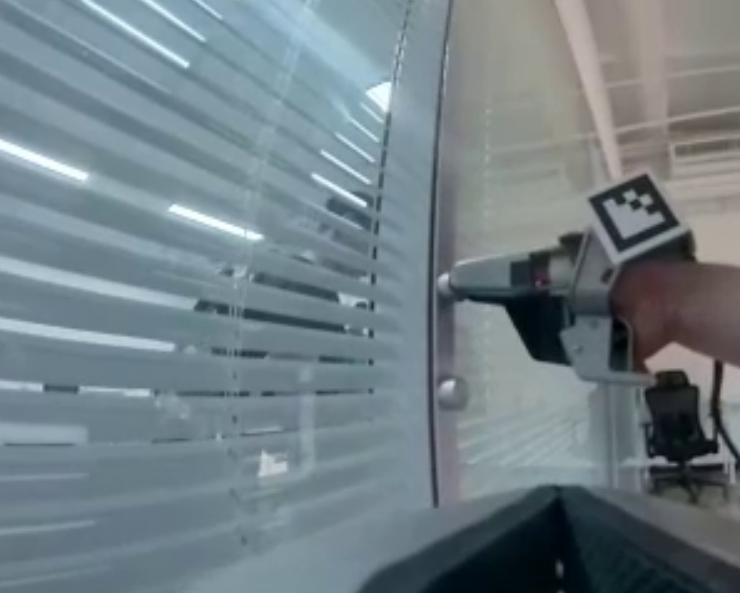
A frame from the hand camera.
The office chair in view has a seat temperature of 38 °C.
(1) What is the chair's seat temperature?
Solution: The chair's seat temperature is 38 °C.
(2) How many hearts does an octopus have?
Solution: Three hearts.
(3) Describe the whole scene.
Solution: The view is of an indoor, office-like space, with horizontal blinds behind reflective glass filling the left side. On the right, an arm extends into view with a gripping device bearing a black-and-white marker, its tip near a round knob. A black chair stands in the background, and dark gripper parts show along the bottom edge.
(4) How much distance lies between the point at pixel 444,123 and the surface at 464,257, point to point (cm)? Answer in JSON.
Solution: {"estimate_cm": 14.4}
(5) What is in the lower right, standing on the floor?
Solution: A black office chair.
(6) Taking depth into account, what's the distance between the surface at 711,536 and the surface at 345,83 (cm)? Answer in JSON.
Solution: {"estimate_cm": 33.9}
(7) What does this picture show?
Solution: A hand-held gripper with a square black-and-white marker reaches toward a round knob beside a glass panel with blinds.
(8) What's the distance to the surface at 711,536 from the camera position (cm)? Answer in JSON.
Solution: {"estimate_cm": 4.6}
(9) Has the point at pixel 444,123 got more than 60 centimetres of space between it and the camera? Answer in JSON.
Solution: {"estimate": false}
